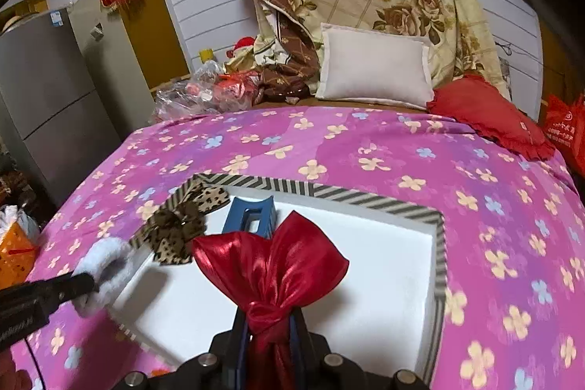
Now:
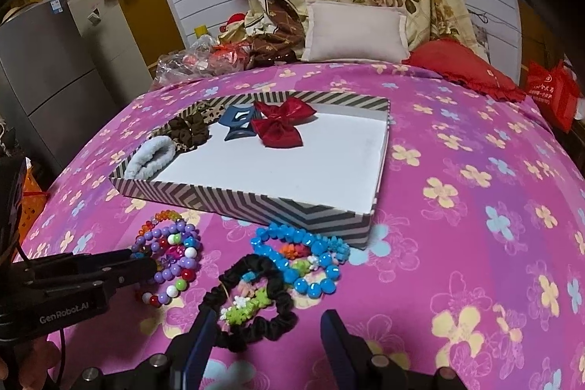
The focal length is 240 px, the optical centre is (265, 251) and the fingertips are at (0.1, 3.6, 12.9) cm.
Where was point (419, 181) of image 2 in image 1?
[460, 353]
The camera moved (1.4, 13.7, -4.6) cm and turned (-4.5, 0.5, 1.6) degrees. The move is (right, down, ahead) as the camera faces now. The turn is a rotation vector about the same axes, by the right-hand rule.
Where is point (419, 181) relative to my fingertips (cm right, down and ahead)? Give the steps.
Same point in image 1: (460, 353)
Lens distortion: too large to triangulate
Depth ≈ 19.2 cm
Right of the camera ≈ 15.0 cm
Down from the camera ≈ -6.9 cm
Offset = (right, down, depth) - fingertips = (15.0, -6.9, 19.2) - (0.1, 3.6, 12.9) = (14.9, -10.5, 6.3) cm
If I closed now, would that point be between the fingertips? no
